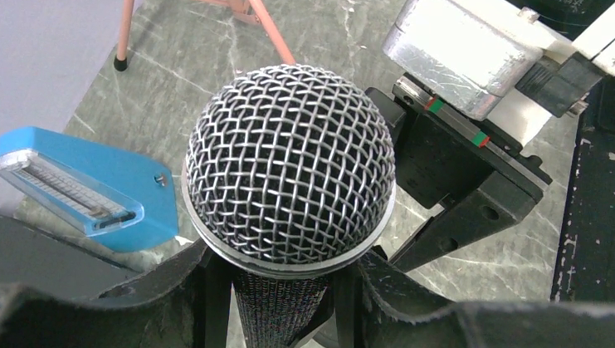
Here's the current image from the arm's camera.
Find the distance between the spot at (x=214, y=51) and the camera.
(A) 571mm (B) 365mm
A
The spot at (x=122, y=187) is less than 880mm from camera, true?
(A) Yes (B) No
A
From this vantage point, how far off is the spot at (x=391, y=233)?
(A) 1705mm (B) 204mm (C) 414mm (D) 840mm
C
Is the spot at (x=534, y=232) nearer to the camera than the spot at (x=75, y=232), or the other way round?
(A) the spot at (x=75, y=232) (B) the spot at (x=534, y=232)
B
Report the depth value at the spot at (x=298, y=247).
(A) 83mm (B) 131mm
A
What's the z-distance of the spot at (x=242, y=258) from the camera?
(A) 44mm (B) 23mm (C) 85mm (D) 164mm
C
